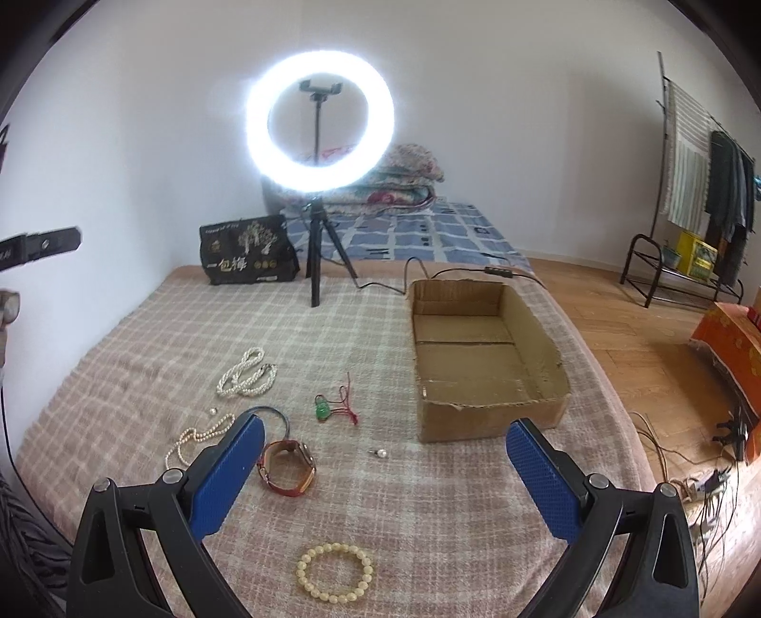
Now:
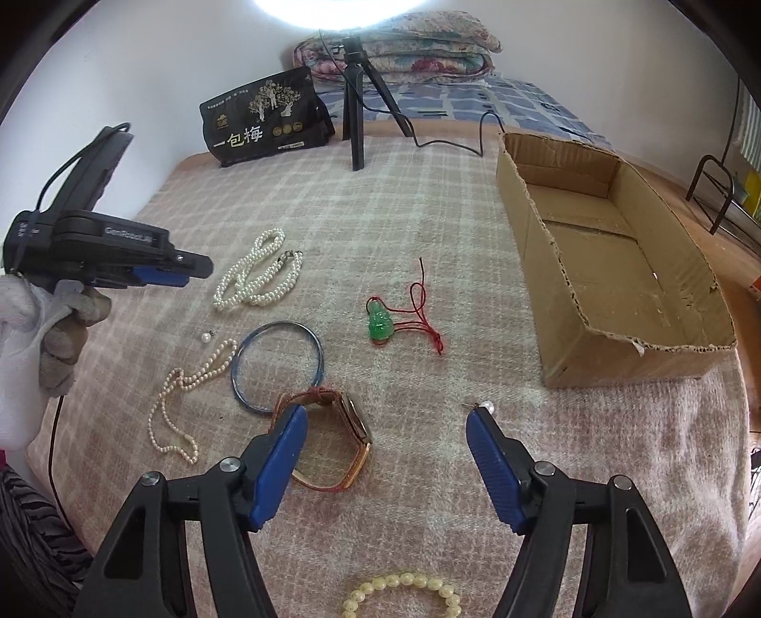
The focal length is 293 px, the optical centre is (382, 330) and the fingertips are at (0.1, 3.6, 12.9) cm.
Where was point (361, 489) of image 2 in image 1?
[309, 496]
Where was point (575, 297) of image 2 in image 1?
[419, 387]
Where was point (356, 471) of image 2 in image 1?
[306, 483]
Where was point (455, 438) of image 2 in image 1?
[363, 468]
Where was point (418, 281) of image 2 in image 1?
[345, 385]
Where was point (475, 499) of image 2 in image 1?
[375, 500]
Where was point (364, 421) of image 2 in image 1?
[311, 457]
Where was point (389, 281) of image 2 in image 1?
[329, 386]
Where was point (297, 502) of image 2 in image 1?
[271, 503]
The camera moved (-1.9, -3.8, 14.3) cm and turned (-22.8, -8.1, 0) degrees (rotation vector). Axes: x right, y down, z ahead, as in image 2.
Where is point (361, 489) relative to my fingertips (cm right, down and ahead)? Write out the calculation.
In image 1: (309, 496)
Lens distortion: too large to triangulate
Depth ≈ 14.4 cm
Right of the camera ≈ -1.2 cm
Down from the camera ≈ 8.7 cm
From the fingertips = (right, down, depth) - fingertips = (-1.2, 8.7, 14.4) - (0.1, 3.6, 12.9) = (-1.3, 5.1, 1.5) cm
Between the fingers? no
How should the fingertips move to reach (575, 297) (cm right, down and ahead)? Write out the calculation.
In image 1: (419, 387)
Lens distortion: too large to triangulate
Depth ≈ 11.8 cm
Right of the camera ≈ 9.2 cm
Down from the camera ≈ -1.6 cm
From the fingertips = (right, down, depth) - fingertips = (9.2, -1.6, 11.8) - (0.1, 3.6, 12.9) = (9.1, -5.2, -1.1) cm
Between the fingers? no
